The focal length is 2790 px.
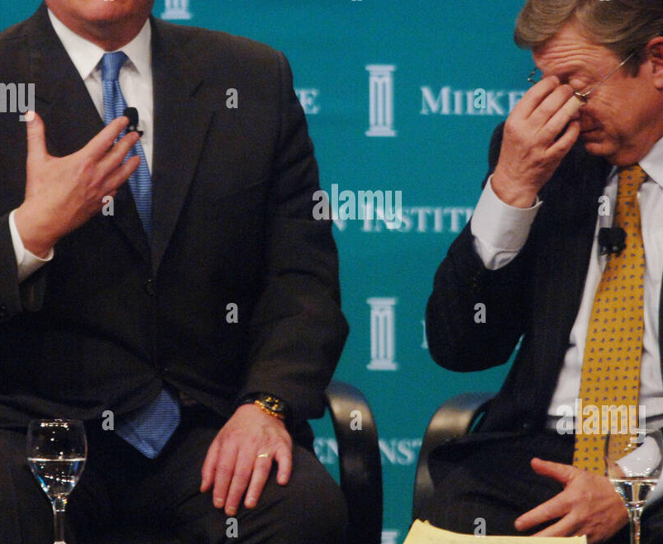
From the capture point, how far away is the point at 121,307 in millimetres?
5263

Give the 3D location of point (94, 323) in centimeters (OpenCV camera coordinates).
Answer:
(-44, 10, 523)

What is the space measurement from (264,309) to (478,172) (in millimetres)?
2419

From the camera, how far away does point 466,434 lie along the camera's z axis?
5.14 metres

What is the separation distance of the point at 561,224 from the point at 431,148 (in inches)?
90.0

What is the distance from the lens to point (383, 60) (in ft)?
25.3

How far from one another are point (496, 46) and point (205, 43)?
2013mm

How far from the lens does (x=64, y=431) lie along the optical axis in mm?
4194

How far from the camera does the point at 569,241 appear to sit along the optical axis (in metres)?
5.43

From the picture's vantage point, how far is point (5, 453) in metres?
4.76

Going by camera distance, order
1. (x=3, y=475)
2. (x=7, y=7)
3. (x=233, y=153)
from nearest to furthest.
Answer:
(x=3, y=475) < (x=233, y=153) < (x=7, y=7)

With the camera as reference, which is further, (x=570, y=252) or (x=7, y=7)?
(x=7, y=7)

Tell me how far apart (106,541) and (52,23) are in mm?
1264

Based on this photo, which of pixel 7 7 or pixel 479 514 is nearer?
pixel 479 514

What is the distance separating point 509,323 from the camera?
5545mm

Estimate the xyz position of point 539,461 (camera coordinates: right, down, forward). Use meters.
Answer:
(0.33, 0.30, 4.37)

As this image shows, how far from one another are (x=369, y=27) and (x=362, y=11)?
5cm

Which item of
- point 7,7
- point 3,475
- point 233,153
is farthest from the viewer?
point 7,7

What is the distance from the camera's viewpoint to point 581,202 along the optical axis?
551cm

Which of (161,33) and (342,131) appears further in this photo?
(342,131)

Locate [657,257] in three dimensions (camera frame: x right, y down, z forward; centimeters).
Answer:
(62, -3, 531)

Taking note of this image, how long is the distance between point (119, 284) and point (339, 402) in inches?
19.9

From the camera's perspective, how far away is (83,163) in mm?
4885
